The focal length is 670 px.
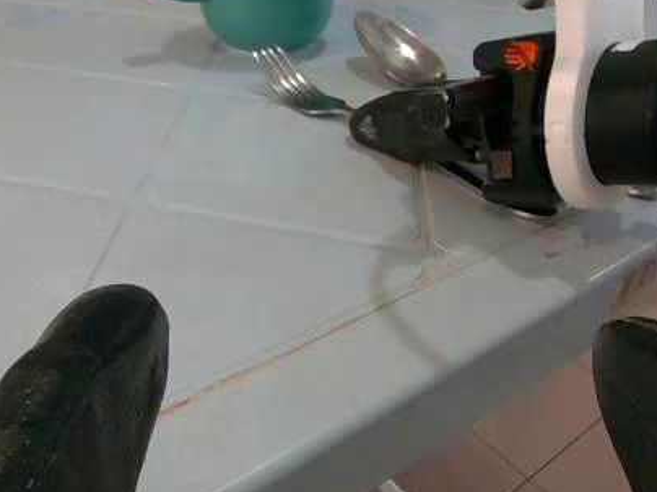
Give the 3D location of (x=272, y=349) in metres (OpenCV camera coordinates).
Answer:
(-0.016, 0.030, 0.189)

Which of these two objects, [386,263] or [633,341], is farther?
[386,263]

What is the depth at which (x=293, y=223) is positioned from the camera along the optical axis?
24.2cm

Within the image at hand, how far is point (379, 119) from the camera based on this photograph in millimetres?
270

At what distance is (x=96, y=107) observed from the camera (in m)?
0.32

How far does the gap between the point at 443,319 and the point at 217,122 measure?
156mm

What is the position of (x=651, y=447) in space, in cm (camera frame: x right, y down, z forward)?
(4.1, 2.6, 8.2)

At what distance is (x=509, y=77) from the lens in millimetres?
222

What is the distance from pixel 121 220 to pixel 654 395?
19.7cm

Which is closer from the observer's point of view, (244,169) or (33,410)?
(33,410)

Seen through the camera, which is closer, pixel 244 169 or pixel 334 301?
pixel 334 301

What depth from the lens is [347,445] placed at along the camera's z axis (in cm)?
17.0

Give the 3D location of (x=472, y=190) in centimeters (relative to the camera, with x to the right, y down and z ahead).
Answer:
(5.7, -2.2, 26.4)

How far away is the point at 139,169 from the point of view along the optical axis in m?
0.27

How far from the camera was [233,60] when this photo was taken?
1.209 ft

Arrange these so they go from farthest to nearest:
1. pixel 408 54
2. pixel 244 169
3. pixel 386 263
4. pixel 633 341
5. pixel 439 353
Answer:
pixel 408 54, pixel 244 169, pixel 386 263, pixel 439 353, pixel 633 341

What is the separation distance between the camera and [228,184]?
0.26m

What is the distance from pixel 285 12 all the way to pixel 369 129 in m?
0.12

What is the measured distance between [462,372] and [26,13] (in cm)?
38.0

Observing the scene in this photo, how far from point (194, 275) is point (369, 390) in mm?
72

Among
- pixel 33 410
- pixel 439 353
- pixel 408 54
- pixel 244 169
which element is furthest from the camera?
pixel 408 54

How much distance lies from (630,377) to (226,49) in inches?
13.18

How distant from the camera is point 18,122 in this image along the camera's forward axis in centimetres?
30.3
